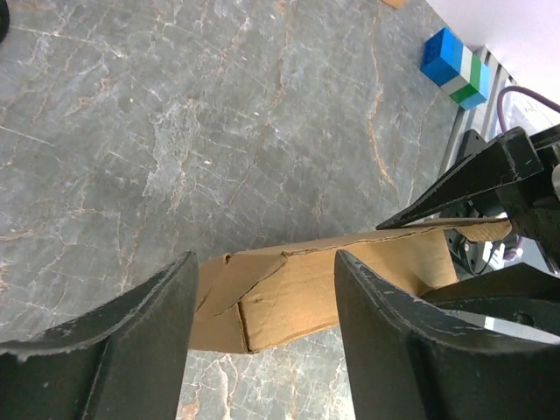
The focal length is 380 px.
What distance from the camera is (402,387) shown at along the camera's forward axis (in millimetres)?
73

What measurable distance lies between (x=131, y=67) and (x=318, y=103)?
18.3 centimetres

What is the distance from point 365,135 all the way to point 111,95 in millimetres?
257

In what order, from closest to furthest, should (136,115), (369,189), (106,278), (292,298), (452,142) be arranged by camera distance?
(292,298) < (106,278) < (136,115) < (369,189) < (452,142)

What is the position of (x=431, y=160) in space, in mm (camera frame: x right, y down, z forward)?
(184, -60, 465)

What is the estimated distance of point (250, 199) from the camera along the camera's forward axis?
1.036ft

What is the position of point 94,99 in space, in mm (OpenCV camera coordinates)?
(-136, -81, 271)

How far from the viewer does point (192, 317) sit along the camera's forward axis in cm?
13.2

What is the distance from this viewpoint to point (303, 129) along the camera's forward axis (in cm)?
36.8

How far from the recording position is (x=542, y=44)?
0.59m

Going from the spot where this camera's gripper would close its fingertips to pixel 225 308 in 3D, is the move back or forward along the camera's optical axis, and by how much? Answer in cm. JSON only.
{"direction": "forward", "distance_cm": 5.1}

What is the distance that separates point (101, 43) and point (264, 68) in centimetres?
14.6

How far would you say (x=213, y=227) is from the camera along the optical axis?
291 mm

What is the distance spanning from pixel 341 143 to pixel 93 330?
346 mm

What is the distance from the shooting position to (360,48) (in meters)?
0.45

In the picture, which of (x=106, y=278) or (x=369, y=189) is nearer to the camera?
(x=106, y=278)

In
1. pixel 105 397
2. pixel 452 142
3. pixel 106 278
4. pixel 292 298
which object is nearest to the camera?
pixel 105 397

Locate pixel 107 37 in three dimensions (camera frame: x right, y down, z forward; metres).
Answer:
(-0.135, -0.135, 0.289)

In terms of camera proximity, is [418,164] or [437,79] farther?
[437,79]

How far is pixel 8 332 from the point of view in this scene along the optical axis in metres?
0.21

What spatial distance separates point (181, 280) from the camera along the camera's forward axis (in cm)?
11.8

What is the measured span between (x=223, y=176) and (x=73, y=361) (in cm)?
26.1

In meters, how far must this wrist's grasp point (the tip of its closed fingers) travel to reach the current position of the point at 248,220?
0.16

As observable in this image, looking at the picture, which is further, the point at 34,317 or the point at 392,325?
the point at 34,317

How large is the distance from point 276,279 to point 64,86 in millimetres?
206

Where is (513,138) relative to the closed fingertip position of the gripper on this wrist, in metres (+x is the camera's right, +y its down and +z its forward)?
(0.105, -0.049, 0.013)

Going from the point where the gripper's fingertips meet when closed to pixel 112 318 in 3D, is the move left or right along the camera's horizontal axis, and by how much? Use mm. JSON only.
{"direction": "left", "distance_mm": 30}
